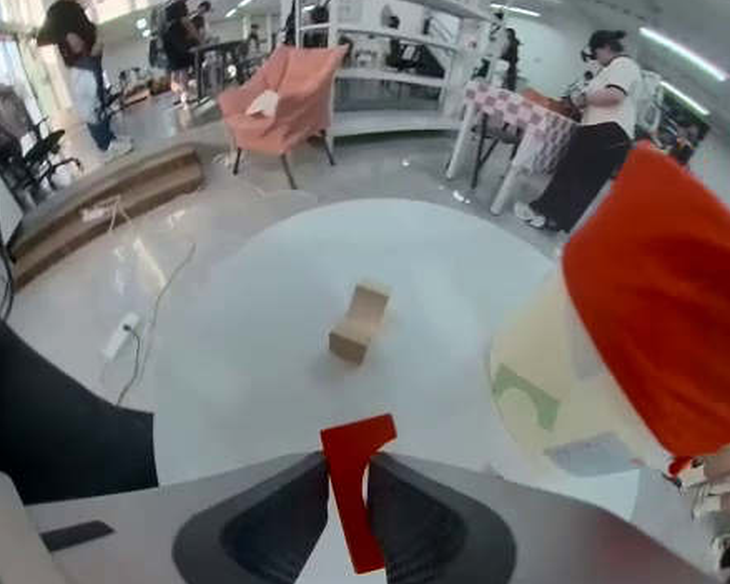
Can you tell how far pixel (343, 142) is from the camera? Around 2.17 m
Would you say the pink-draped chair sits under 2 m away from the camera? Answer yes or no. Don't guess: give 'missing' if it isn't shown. Yes
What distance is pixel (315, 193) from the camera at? Around 1.57 m
